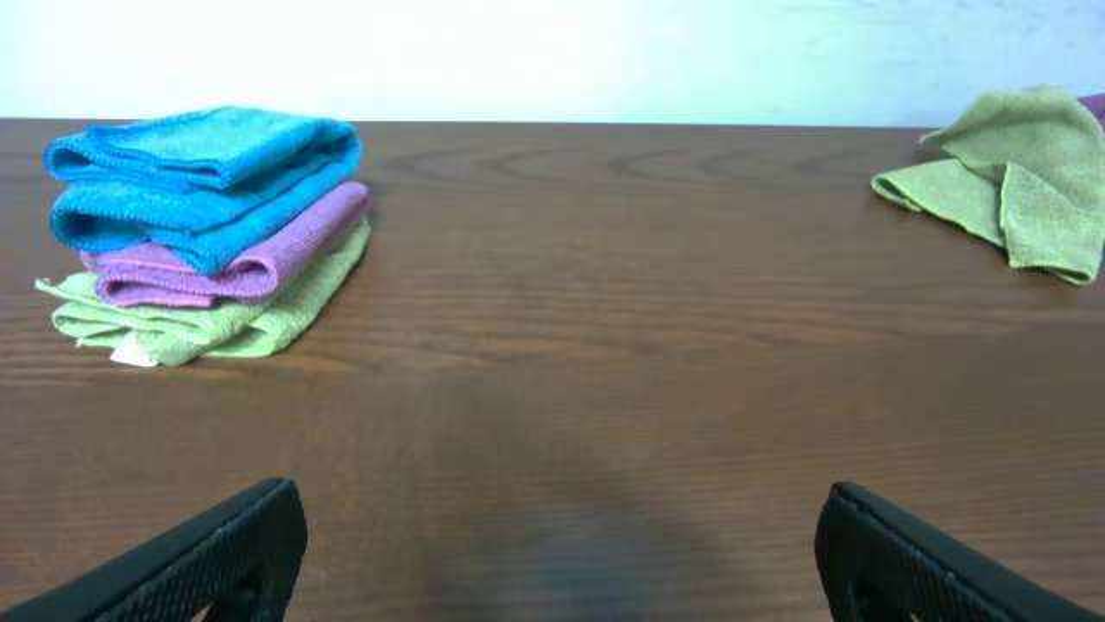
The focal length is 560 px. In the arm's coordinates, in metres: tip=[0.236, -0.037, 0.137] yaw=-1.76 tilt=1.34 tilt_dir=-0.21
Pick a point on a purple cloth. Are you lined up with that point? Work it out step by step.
Purple cloth: at (147, 277)
Going straight down, the gripper lands: below the picture
Gap right in the picture: about -0.199 m
Gap up in the picture: about 0.175 m
Picture right, in the arm's axes = (cos(yaw), sin(yaw)) = (cos(-1.76), sin(-1.76)) = (-0.188, -0.982)
Picture up, in the arm's axes = (-sin(yaw), cos(yaw)) = (0.982, -0.188)
Move = gap right * picture right + gap up * picture up = -0.199 * (-0.188, -0.982) + 0.175 * (0.982, -0.188) = (0.209, 0.163) m
Target = tip + move = (0.236, -0.037) + (0.209, 0.163) = (0.445, 0.126) m
Distance to move = sqrt(0.209^2 + 0.163^2) = 0.265 m
Lined up (within 0.02 m)? 0.265 >= 0.02, so no
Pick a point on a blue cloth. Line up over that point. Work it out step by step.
Blue cloth: at (194, 180)
Going straight down, the gripper lands: below the picture
Gap right in the picture: about -0.180 m
Gap up in the picture: about 0.209 m
Picture right, in the arm's axes = (cos(yaw), sin(yaw)) = (cos(-1.76), sin(-1.76)) = (-0.188, -0.982)
Picture up, in the arm's axes = (-sin(yaw), cos(yaw)) = (0.982, -0.188)
Move = gap right * picture right + gap up * picture up = -0.180 * (-0.188, -0.982) + 0.209 * (0.982, -0.188) = (0.239, 0.137) m
Target = tip + move = (0.236, -0.037) + (0.239, 0.137) = (0.475, 0.100) m
Distance to move = sqrt(0.239^2 + 0.137^2) = 0.275 m
Lined up to begin with (within 0.02 m)? 0.275 >= 0.02, so no
